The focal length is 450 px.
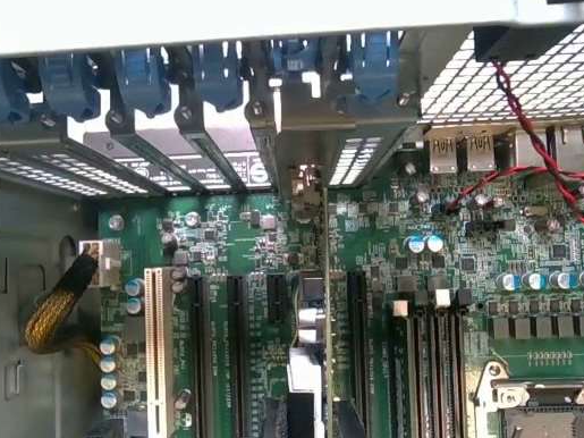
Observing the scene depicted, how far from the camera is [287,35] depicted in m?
0.088

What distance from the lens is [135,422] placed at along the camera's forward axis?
0.222m

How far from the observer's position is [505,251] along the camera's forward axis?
0.231 meters

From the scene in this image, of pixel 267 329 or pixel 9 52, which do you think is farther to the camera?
pixel 267 329

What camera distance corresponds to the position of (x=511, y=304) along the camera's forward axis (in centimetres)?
22.7

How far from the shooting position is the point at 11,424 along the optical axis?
0.167m

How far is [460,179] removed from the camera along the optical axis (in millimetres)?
233

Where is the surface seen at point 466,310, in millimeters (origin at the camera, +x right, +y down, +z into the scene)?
(83, 43, 213)

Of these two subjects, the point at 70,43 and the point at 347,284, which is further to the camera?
the point at 347,284

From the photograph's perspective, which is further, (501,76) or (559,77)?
(559,77)

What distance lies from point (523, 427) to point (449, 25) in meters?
0.211

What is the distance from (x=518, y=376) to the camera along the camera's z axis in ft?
0.734

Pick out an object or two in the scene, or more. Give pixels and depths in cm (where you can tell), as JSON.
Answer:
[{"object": "red-black wire", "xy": [546, 160]}, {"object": "gpu", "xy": [305, 376]}, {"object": "motherboard", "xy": [229, 234], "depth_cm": 23.5}]

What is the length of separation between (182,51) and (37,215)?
12.1 cm

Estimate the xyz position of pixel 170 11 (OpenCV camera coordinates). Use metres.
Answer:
(-0.023, -0.040, 0.087)

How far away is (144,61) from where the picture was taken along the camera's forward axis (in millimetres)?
114

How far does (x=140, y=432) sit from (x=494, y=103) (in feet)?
0.740

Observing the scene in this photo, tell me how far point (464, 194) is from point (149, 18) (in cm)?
16.1
